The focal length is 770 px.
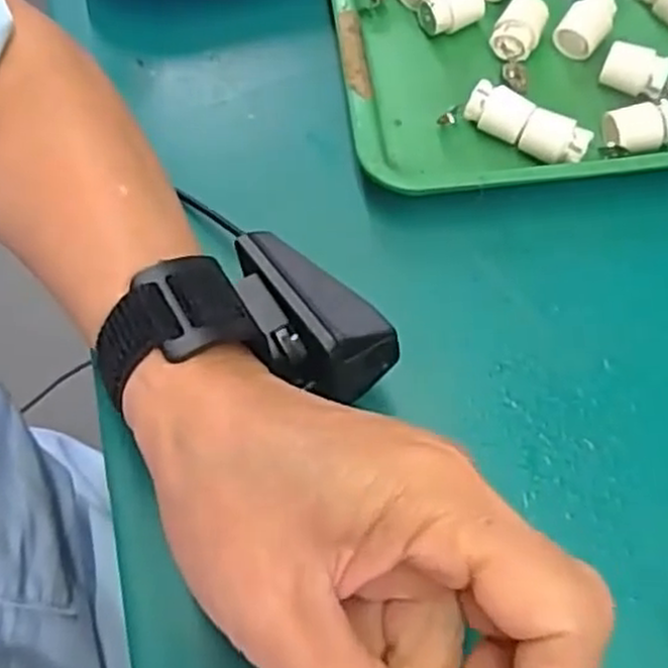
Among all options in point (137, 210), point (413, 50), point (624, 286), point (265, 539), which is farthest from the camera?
point (413, 50)

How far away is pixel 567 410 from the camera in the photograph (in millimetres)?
308

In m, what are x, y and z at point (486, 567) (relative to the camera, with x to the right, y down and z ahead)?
(0.034, 0.050, 0.185)

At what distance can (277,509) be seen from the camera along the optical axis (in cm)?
19.0

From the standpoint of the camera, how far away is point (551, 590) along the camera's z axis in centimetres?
18.1

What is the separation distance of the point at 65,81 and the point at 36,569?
0.19m

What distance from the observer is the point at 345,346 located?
0.25 meters

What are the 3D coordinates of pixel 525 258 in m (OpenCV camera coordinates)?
(0.079, -0.033, 0.327)

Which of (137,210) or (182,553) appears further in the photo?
(137,210)

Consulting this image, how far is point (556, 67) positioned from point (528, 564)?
0.26 meters

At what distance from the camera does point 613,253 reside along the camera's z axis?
330mm

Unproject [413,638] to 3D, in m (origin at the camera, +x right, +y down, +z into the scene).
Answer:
(0.020, 0.078, 0.219)

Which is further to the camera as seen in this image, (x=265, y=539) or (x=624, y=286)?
(x=624, y=286)

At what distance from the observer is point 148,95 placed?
36.3cm

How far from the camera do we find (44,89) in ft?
0.89

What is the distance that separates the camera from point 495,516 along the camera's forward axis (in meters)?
0.19

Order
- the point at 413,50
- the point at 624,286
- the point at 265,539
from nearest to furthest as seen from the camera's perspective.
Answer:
the point at 265,539
the point at 624,286
the point at 413,50

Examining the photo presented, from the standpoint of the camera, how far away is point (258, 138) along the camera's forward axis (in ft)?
1.16

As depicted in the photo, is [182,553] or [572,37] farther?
[572,37]

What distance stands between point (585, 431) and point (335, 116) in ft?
0.56

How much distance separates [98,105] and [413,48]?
0.17 metres

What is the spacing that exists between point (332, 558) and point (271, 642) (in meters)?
0.02
